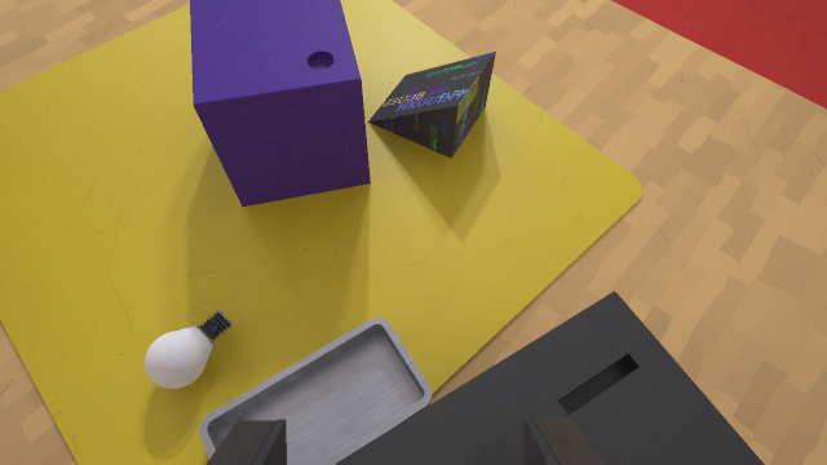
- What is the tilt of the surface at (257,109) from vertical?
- 0°.
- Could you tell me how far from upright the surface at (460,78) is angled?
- 53°.
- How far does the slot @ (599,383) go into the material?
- 8 mm.
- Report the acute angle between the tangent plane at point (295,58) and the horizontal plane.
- 0°.
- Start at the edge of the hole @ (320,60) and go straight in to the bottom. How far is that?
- 4 mm.
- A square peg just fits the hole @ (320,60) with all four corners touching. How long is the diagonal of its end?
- 12 mm.
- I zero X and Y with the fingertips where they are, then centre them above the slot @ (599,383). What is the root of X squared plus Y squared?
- 73 mm.
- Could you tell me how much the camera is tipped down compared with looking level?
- 59°.
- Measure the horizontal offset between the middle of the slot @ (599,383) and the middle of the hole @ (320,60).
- 174 mm.
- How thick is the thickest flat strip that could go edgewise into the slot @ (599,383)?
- 6 mm.
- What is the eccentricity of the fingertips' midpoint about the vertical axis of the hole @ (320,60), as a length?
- 169 mm.
